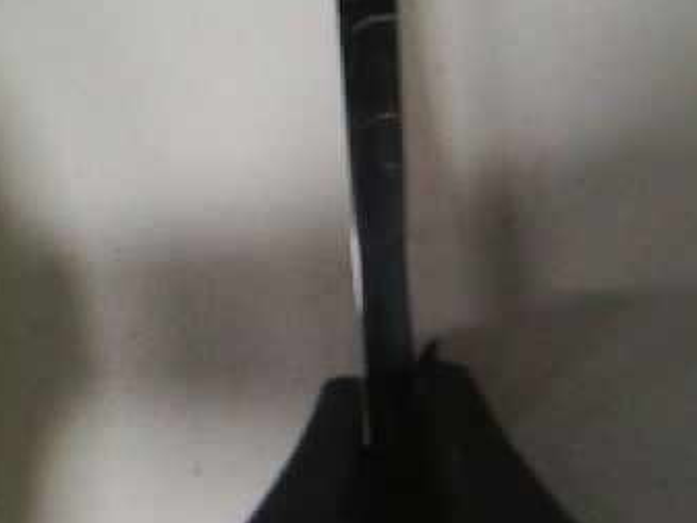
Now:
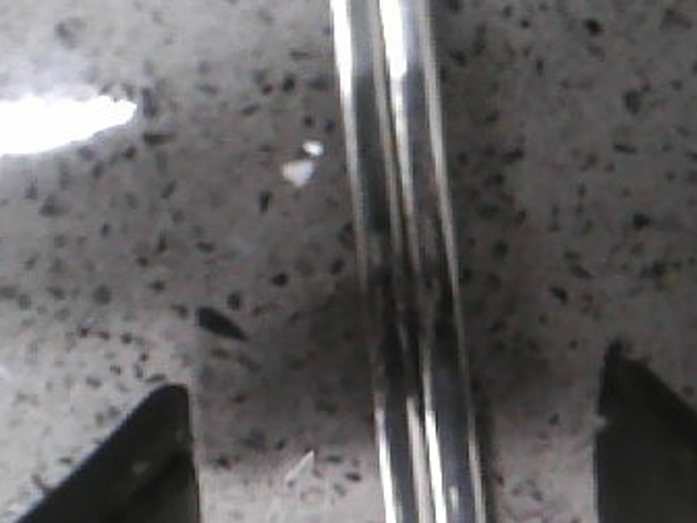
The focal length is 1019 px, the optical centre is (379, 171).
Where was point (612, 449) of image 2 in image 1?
on the gripper
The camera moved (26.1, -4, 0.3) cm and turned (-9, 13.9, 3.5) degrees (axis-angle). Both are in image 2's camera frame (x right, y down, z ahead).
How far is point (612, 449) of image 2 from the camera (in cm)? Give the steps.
Match in image 1: it moves with the camera, so can't triangulate
Depth by eye: about 10.6 cm
